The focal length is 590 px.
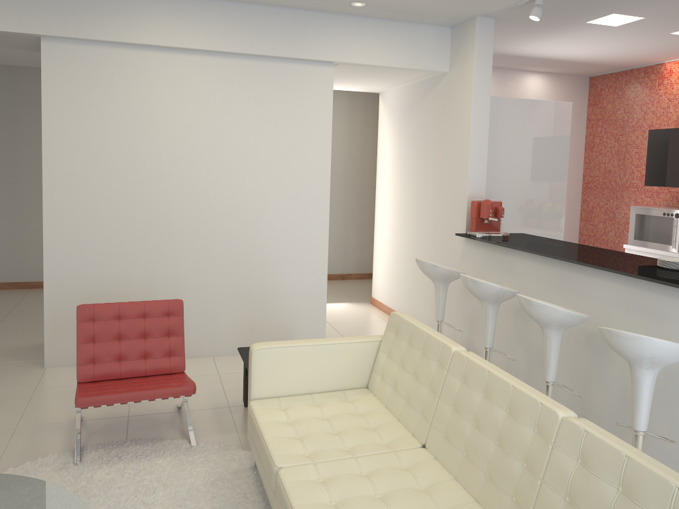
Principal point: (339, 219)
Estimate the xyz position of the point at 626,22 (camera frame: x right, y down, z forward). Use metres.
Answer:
(2.65, -1.82, 5.42)

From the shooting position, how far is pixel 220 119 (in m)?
5.25

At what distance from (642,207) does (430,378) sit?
16.5 feet

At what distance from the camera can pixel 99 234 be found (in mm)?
5031

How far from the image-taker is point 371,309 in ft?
24.5

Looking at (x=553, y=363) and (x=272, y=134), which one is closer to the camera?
(x=553, y=363)

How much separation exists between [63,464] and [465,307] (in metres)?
3.52

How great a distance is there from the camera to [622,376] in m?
3.66

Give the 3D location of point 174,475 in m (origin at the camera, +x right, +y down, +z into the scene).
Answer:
(-0.94, 1.45, 3.34)

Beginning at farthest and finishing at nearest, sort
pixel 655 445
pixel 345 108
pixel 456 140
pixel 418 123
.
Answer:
pixel 345 108 > pixel 418 123 > pixel 456 140 > pixel 655 445

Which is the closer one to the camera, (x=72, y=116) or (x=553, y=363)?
(x=553, y=363)

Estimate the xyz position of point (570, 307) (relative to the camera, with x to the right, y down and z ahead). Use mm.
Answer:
(1620, 617, 4115)

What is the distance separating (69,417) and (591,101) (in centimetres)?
751

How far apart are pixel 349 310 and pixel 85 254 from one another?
3414mm

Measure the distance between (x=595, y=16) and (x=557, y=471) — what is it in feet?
14.5

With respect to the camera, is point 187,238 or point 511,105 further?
point 511,105

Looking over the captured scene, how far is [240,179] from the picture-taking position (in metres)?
5.36

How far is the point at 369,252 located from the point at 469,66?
15.1 ft

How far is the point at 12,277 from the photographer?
7965 mm

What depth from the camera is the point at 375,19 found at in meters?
5.52

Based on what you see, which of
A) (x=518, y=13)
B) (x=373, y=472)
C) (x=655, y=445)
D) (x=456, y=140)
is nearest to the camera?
(x=373, y=472)

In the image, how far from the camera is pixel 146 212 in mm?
5131

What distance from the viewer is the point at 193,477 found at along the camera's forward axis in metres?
3.31
